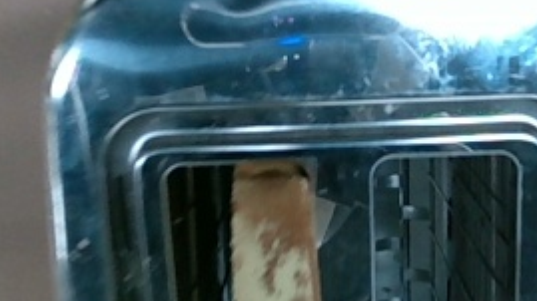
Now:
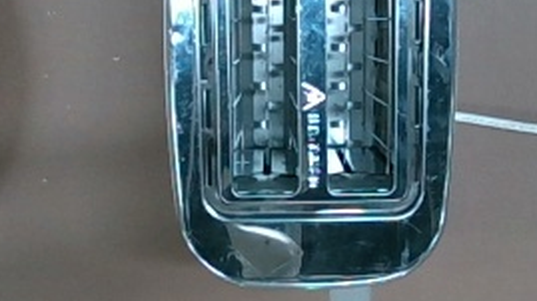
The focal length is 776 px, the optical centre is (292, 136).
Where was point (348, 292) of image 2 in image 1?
out of view
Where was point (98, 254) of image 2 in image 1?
out of view
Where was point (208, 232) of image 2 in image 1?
out of view
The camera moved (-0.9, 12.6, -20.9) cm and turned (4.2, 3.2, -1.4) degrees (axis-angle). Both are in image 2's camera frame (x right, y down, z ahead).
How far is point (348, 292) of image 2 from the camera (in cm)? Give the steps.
In image 1: out of view, so can't triangulate
Depth: about 48.7 cm
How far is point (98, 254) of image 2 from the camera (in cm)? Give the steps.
In image 1: out of view, so can't triangulate
Depth: about 60.7 cm
